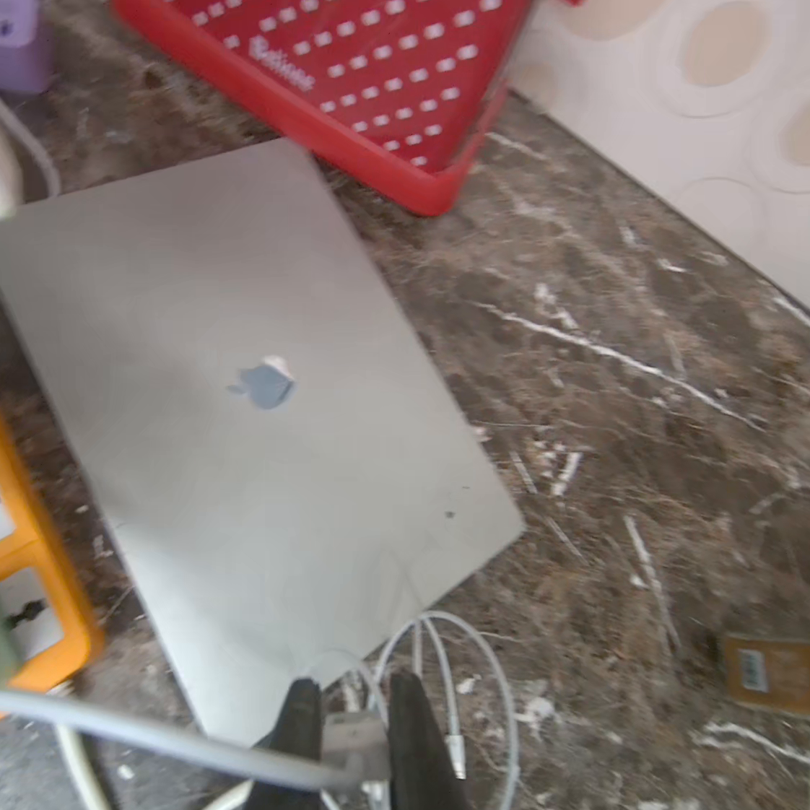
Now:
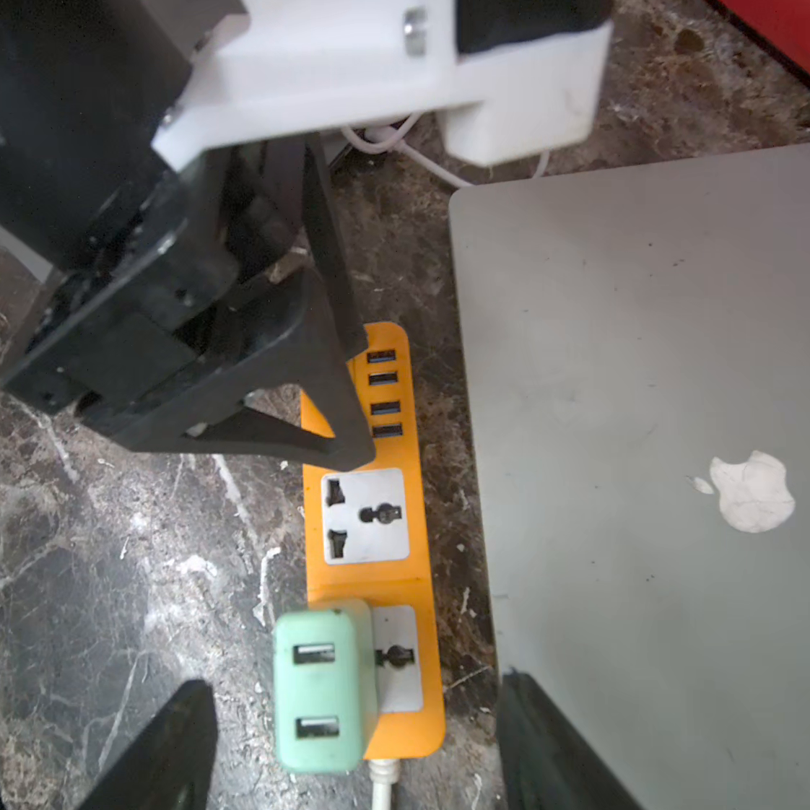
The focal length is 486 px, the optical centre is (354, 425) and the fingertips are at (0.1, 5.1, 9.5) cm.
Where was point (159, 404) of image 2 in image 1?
out of view
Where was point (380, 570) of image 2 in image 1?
out of view
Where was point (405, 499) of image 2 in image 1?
out of view
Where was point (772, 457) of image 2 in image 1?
[273, 356]
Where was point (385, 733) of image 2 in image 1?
[33, 671]
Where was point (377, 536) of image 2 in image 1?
out of view
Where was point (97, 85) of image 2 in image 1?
out of view
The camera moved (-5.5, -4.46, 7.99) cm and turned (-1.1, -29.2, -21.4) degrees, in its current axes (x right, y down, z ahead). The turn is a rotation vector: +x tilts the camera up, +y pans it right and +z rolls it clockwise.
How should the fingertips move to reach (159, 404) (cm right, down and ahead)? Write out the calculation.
Same point in image 1: out of view, so can't triangulate
Depth by eye ~ 11.7 cm
Right of the camera = (x - centre x) * depth / focal length = (159 - 354) * 11.7 / 486 = -4.7 cm
Down from the camera = (y - centre y) * depth / focal length = (404 - 425) * 11.7 / 486 = -0.5 cm
From the fingertips = (right, down, depth) - fingertips = (-4.7, -0.5, 11.7) - (0.1, 5.1, 9.5) = (-4.8, -5.6, 2.2) cm
Would the fingertips close on that exact spot? no
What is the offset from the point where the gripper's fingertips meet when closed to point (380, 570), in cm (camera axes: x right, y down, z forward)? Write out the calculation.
Same point in image 1: out of view, so can't triangulate
Depth by eye ~ 18.8 cm
Right of the camera ~ 1.0 cm
Down from the camera ~ 5.2 cm
From the fingertips = (right, down, depth) - fingertips = (1.0, 5.2, 18.8) - (0.1, 5.1, 9.5) = (0.9, 0.1, 9.3) cm
Would the fingertips close on that exact spot? no
